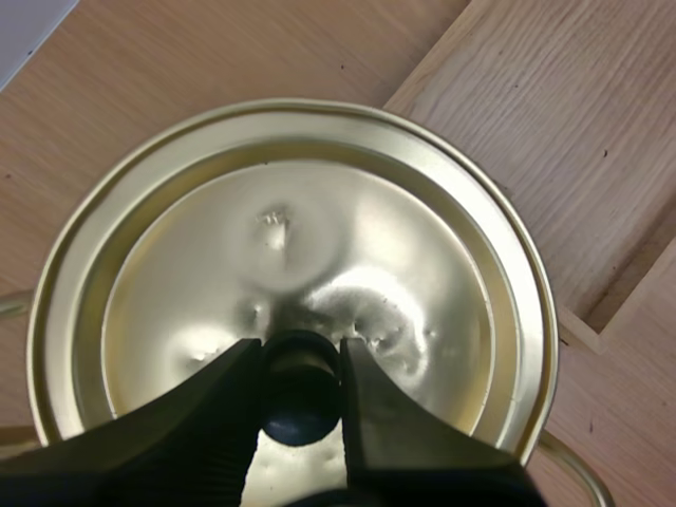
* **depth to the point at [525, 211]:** 8.4 inches.
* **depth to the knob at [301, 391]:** 4.4 inches.
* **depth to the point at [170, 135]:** 5.0 inches.
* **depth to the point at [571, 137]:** 8.5 inches.
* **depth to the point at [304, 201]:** 5.4 inches.
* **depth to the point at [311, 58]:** 8.3 inches.
